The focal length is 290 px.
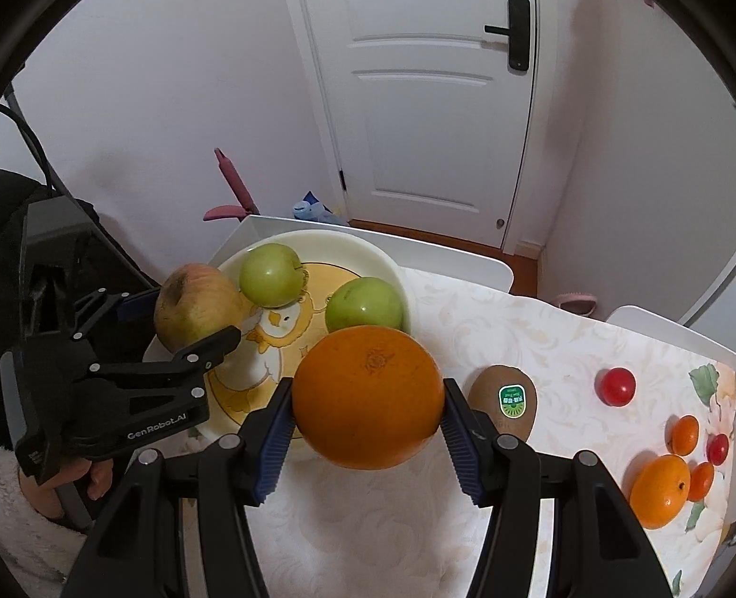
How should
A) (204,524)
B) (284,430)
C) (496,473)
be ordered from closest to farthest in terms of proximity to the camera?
1. (204,524)
2. (496,473)
3. (284,430)

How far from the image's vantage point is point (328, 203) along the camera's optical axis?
1.31 metres

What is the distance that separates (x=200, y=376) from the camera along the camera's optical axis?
132mm

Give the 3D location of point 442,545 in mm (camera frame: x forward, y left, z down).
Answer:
(130, -48, 156)

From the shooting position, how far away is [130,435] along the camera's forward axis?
0.09 m

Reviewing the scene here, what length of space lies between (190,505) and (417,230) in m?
1.34

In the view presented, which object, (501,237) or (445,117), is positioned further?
(501,237)

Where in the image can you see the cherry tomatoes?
(615,387)

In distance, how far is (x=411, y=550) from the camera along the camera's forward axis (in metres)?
0.13

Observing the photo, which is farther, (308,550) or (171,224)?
(171,224)

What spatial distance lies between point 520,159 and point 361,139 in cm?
61.7

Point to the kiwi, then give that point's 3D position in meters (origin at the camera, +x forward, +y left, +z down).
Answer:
[505, 400], at (0.151, -0.082, 0.059)

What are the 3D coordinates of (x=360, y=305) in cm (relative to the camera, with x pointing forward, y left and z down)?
(18.3, 0.5, 0.4)

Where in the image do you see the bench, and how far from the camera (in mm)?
(365,533), 142 mm

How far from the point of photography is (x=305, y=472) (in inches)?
6.73

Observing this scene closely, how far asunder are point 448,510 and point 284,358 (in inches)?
6.49

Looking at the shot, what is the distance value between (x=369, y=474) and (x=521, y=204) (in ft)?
3.75

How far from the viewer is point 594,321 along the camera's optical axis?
0.663ft

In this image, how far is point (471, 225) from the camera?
3.922 feet

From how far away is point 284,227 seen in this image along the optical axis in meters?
0.28
